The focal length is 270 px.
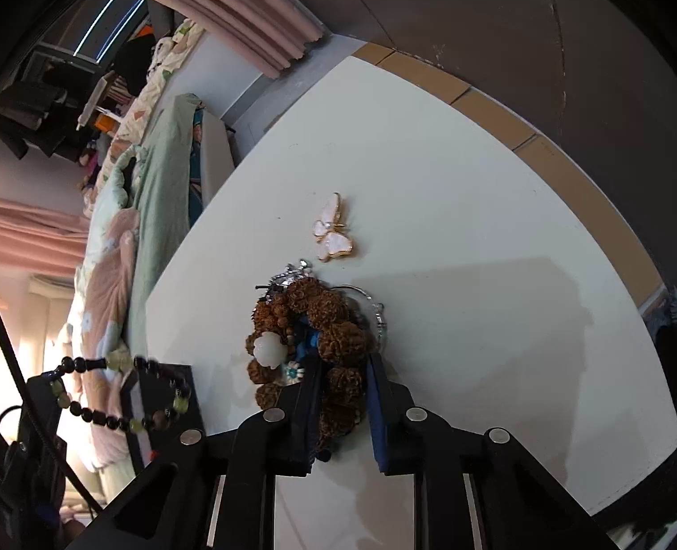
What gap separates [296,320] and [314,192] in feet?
0.294

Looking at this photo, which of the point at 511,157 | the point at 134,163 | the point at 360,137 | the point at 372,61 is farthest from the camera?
the point at 372,61

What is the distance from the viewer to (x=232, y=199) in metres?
0.249

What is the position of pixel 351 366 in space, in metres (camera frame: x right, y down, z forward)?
(0.005, 0.037, 0.107)

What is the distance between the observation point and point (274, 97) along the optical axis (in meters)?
1.232

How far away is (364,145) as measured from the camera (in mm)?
165

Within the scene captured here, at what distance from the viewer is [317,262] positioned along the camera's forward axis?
16.5 centimetres

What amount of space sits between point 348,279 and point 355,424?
7.5cm

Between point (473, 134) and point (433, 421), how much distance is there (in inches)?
5.38

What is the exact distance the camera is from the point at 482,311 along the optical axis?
103 mm

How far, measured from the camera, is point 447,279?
11.6 cm

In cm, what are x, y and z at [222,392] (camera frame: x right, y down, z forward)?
(-9.5, 9.3, 19.3)

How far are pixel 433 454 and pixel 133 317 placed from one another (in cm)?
54.3

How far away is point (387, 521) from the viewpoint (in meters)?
0.095

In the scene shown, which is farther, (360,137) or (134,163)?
(134,163)

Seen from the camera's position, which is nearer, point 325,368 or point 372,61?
point 325,368

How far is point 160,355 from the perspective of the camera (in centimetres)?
28.5

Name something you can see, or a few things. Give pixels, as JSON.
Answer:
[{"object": "brown rough-bead bracelet", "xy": [337, 338]}, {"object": "silver ball chain", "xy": [292, 274]}]
